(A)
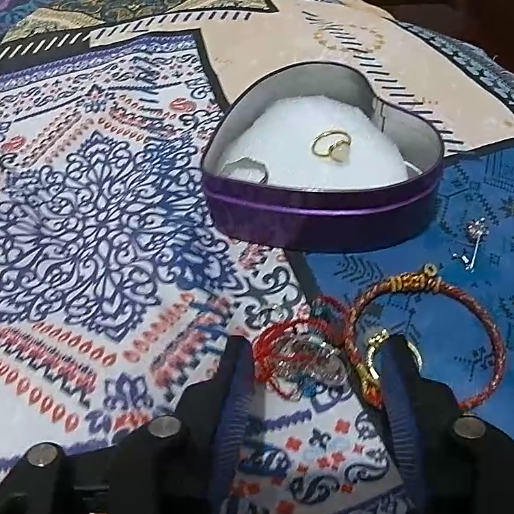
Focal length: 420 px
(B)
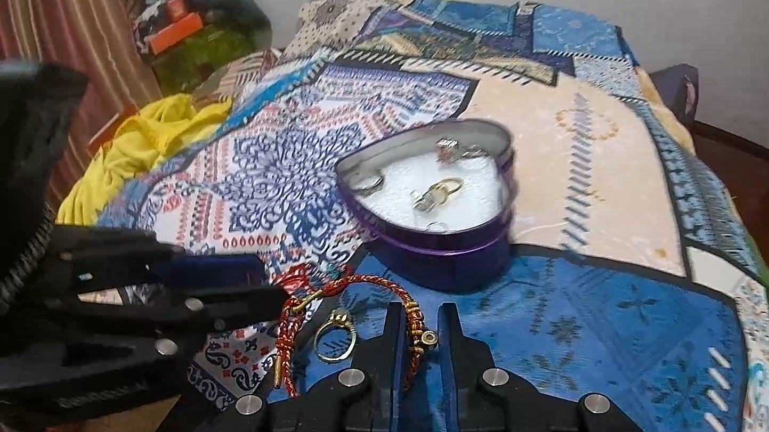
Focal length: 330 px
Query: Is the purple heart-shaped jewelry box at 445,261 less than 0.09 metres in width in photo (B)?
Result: yes
